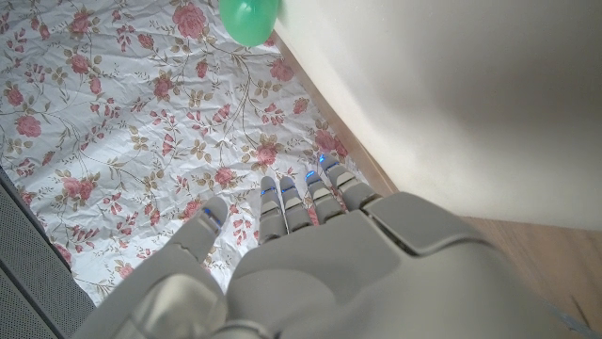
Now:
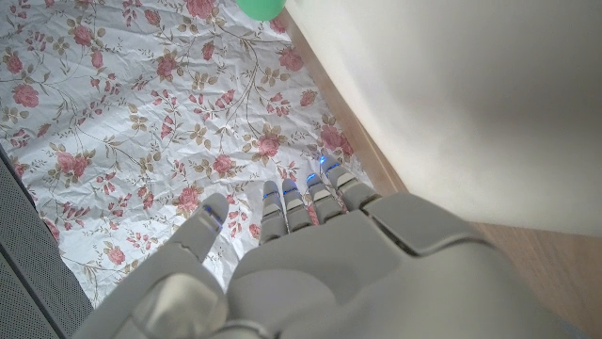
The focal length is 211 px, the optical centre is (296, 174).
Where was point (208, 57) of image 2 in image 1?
[202, 75]
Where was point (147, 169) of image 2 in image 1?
[151, 187]
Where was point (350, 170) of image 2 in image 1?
[348, 170]
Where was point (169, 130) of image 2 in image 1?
[170, 147]
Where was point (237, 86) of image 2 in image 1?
[232, 100]
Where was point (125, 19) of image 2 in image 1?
[120, 45]
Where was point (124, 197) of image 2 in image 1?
[131, 215]
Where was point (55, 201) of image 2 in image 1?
[64, 225]
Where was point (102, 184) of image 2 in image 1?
[109, 204]
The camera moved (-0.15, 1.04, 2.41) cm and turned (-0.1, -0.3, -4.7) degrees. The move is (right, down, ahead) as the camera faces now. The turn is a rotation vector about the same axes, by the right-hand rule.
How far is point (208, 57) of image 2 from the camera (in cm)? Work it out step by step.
In image 1: (202, 75)
Lens distortion: small, but non-square pixels can throw off triangulation
Estimated depth ≈ 53.3 cm
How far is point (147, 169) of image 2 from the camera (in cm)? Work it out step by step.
In image 1: (151, 187)
Lens distortion: small
With the camera's turn undone = (151, 187) rotated by (0.1, 0.3, 4.7) degrees = (152, 175)
Shift in y = 175 - 169 = 6 px, too small to triangulate
Estimated depth ≈ 54.9 cm
